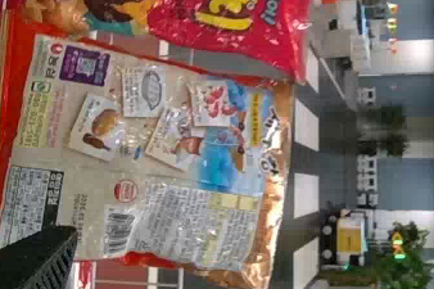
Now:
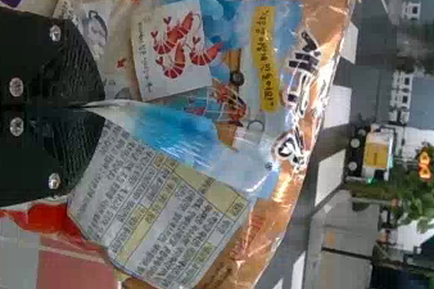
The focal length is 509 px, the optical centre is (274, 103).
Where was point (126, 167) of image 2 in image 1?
[197, 214]
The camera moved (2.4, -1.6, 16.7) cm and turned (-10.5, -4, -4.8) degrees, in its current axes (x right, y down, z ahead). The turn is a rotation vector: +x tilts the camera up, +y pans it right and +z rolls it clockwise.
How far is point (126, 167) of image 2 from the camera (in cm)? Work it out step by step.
Same point in image 1: (197, 214)
Lens distortion: small
Corrected for the turn = (197, 214) rotated by (10.5, 4, 4.8) degrees = (229, 113)
Parallax in x = 229 - 126 = 103 px
Pixels from centre = 229 - 274 = -45 px
Depth = (focal length × move right - pixels from centre × move ahead) / parallax = (509 × 2.4 - (-45) × 16.7) / 103 = (1221.6 - (-751.5)) / 103 = 1973.1 / 103 = 19.2 cm
